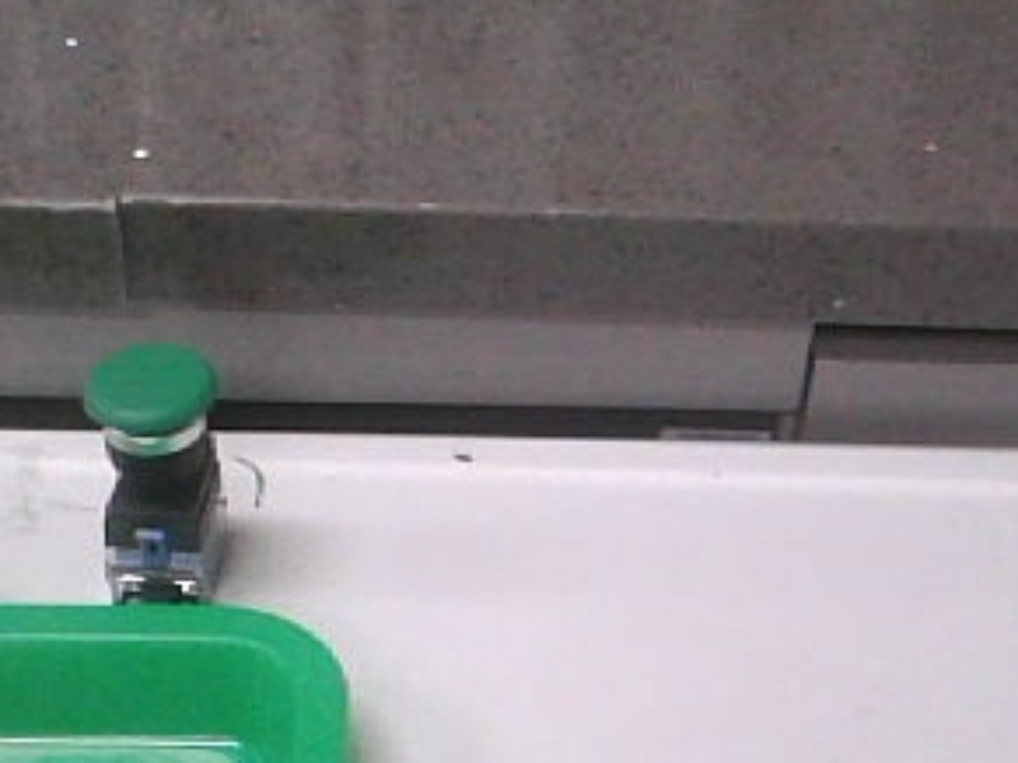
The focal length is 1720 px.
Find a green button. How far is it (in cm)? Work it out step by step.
Position in the image: (152, 386)
Edge pixels: (89, 390), (215, 390)
Size in pixels = 215 − 89 = 126 px
Real size ≈ 3.5 cm
Distance = focal length × real size / size in pixels = 1720 × 3.5 / 126 = 47.8 cm
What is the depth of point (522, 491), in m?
0.568
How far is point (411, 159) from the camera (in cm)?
55.9
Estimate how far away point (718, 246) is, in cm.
54.1
